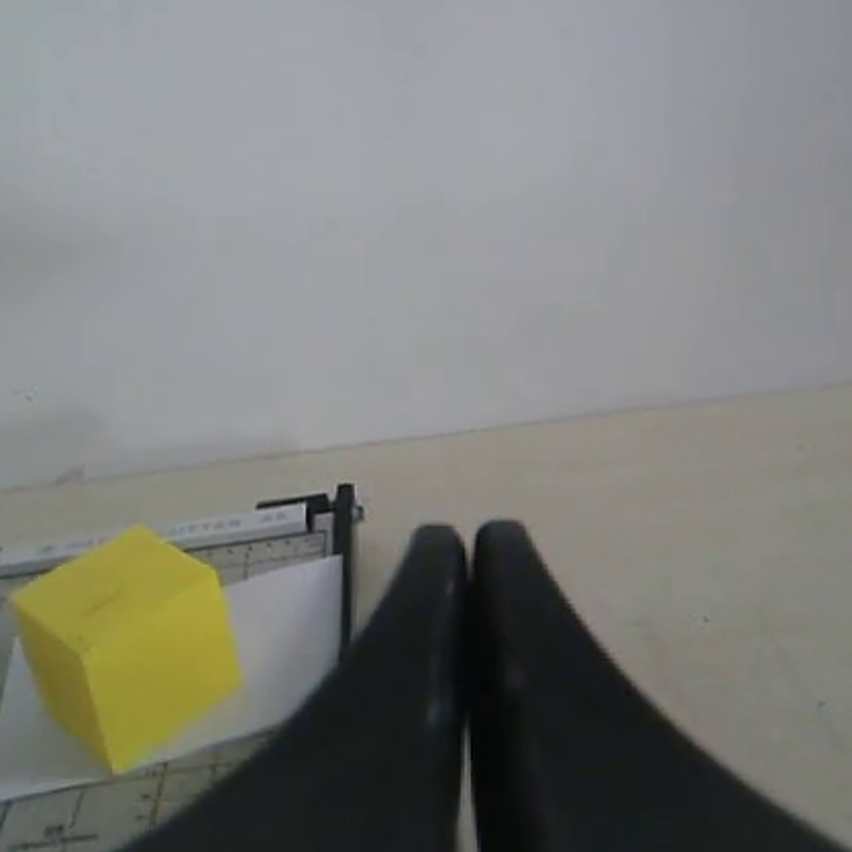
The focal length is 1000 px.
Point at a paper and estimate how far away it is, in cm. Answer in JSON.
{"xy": [284, 612], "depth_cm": 47.2}
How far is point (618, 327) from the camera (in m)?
0.670
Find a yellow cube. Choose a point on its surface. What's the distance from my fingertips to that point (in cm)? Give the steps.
Where the fingertips would meet: at (469, 593), depth ≈ 12.0 cm
Yellow cube: at (125, 632), depth ≈ 38.0 cm
Ahead = object depth - fingertip depth = 38.0 - 12.0 = 26.0 cm
Right of the fingertips ≈ -13.0 cm
Down from the fingertips ≈ 8.3 cm
Total distance = √(ahead² + right² + down²) = √(26.0² + (-13.0)² + 8.3²) = 30.2 cm
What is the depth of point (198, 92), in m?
0.583
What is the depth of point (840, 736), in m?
0.420
